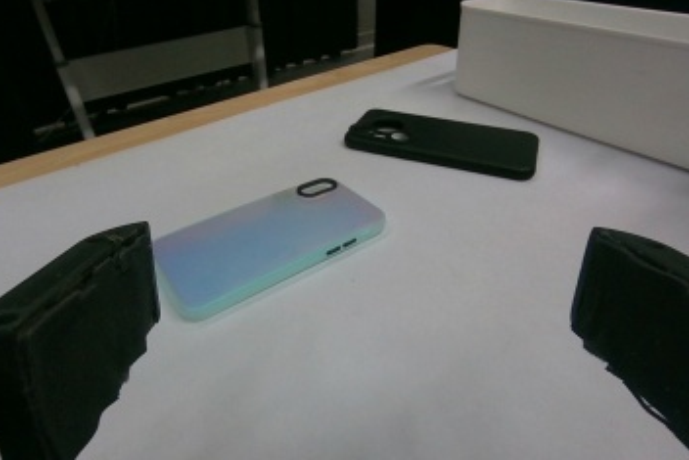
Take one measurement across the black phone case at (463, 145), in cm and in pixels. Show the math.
True size ≈ 16.3 cm
Edge pixels: (350, 127), (537, 158)
Size in pixels = √((537 − 350)² + (158 − 127)²) = 190 px
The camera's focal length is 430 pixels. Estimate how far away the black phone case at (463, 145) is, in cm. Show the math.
Depth = focal length × true size / size in pixels = 430 × 16.3 / 190 = 36.9 cm
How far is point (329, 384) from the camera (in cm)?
20.1
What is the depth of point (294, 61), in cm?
247.8
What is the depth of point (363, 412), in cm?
18.9
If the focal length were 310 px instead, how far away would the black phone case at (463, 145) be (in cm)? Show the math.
Depth = focal length × true size / size in pixels = 310 × 16.3 / 190 = 26.6 cm
